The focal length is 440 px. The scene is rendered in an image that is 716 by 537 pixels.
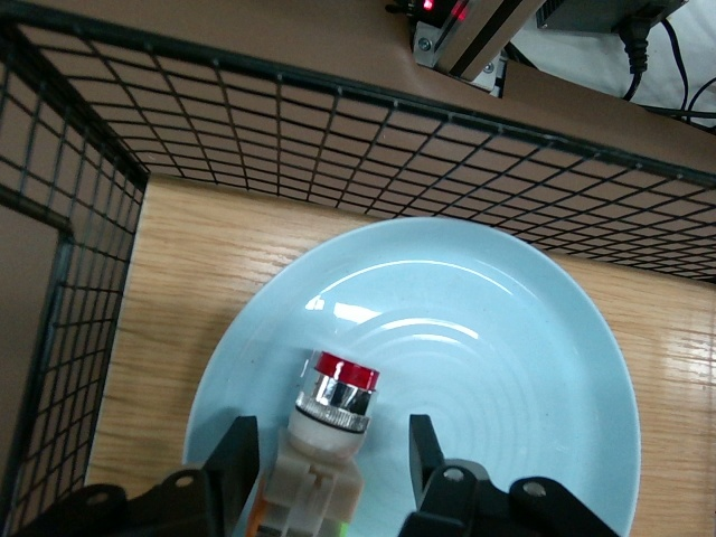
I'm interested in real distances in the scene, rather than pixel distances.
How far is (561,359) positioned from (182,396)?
0.167 meters

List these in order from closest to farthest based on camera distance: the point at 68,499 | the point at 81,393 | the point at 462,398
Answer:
the point at 68,499
the point at 81,393
the point at 462,398

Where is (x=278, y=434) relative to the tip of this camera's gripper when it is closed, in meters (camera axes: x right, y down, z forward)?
(-0.019, -0.005, -0.010)

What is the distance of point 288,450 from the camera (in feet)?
0.480

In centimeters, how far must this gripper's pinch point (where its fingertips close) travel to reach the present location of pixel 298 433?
2.0

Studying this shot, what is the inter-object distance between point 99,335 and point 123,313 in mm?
13

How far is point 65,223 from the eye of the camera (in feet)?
0.415

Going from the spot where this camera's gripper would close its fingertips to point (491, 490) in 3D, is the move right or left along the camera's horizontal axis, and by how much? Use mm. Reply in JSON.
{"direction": "right", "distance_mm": 45}

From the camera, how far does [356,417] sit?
15.3 cm

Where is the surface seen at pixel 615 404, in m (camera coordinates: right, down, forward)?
(0.117, 0.060, 0.197)

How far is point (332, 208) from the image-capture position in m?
0.190

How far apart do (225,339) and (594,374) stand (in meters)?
0.165

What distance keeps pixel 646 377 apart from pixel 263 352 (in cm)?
19.0

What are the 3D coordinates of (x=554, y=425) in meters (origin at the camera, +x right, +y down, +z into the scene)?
(0.091, 0.072, 0.203)

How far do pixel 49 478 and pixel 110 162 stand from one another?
0.109 meters

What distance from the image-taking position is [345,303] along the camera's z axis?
17.9 cm

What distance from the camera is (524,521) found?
0.100 metres

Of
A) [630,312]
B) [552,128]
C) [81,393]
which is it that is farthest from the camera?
[552,128]

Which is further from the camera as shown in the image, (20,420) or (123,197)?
(123,197)

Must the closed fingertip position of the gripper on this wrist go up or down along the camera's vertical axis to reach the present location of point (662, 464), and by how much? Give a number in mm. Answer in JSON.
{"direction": "down", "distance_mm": 34}

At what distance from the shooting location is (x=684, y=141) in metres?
0.432

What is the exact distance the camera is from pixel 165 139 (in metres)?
0.143

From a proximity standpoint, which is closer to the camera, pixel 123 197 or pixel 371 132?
pixel 371 132

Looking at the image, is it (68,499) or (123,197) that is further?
(123,197)

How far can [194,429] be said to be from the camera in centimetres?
15.2

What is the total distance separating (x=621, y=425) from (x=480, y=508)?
0.419 ft

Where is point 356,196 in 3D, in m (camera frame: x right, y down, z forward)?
(-0.002, -0.030, 0.172)
